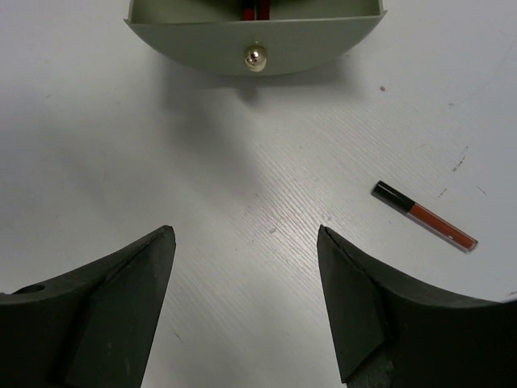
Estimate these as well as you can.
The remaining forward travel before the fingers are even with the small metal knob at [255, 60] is 19.8 centimetres.
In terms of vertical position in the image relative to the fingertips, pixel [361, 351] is further down.
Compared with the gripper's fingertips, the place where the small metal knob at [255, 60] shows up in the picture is higher.
